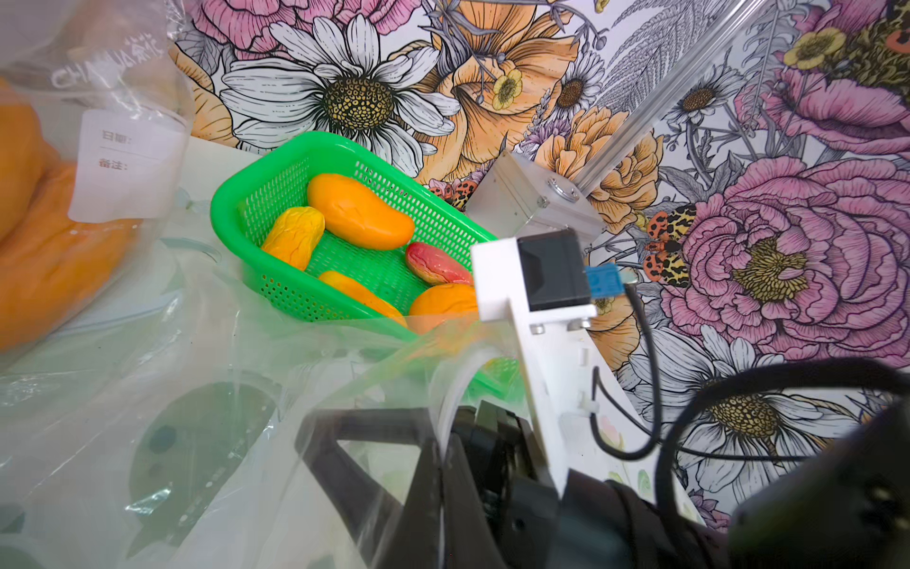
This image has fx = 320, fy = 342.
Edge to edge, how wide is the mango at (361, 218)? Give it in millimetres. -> 76 millimetres
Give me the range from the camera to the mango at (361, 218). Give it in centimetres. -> 43.2 centimetres
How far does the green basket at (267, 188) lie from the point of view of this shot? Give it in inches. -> 13.6 inches
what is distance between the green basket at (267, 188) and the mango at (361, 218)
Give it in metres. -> 0.119 metres
